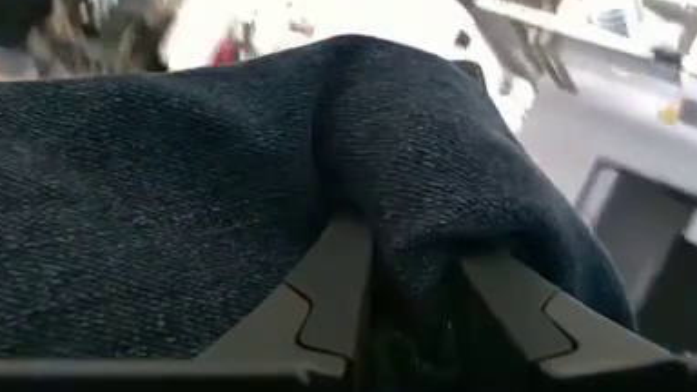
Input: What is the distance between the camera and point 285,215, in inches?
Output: 4.6 inches
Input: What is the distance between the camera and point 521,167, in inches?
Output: 3.8 inches
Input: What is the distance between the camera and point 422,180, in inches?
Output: 3.7 inches
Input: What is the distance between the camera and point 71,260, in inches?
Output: 4.1 inches
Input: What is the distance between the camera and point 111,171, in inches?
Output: 4.5 inches
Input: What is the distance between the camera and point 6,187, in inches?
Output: 4.3 inches
